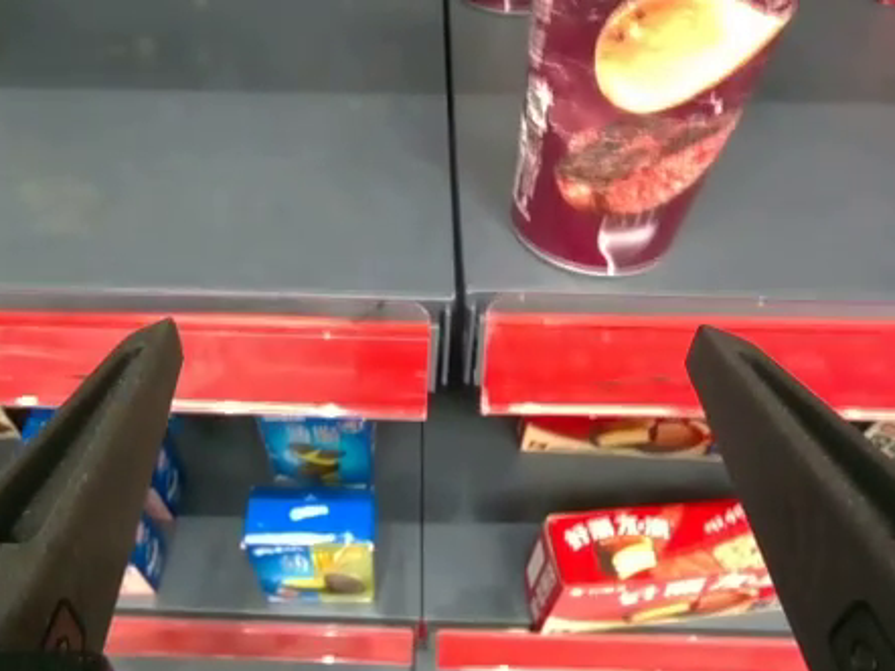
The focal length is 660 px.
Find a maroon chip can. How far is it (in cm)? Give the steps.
Location: (638, 122)
Opposite edges: (520, 120), (728, 141)
Apparent size = √((728 - 520)² + (141 - 120)²) = 209 px
Real size ≈ 6.7 cm
Distance = focal length × real size / apparent size = 660 × 6.7 / 209 = 21.2 cm
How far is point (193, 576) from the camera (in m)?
0.585
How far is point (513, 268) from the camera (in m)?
0.258
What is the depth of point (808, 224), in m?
0.269
